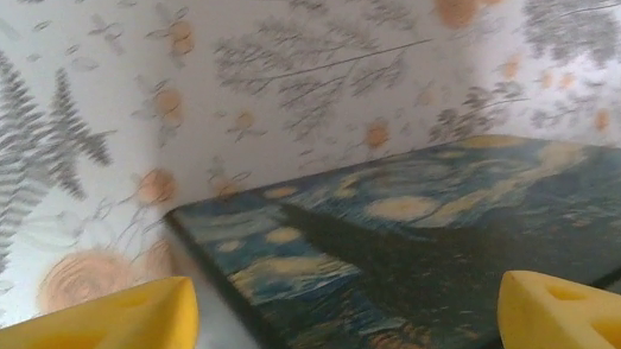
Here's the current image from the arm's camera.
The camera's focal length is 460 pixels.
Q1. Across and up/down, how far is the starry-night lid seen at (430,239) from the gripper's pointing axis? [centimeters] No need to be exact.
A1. The alignment correction needed for the starry-night lid seen at (430,239) in gripper coordinates is 3cm to the right and 4cm down.

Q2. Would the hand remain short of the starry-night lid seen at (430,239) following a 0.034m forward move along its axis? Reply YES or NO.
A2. YES

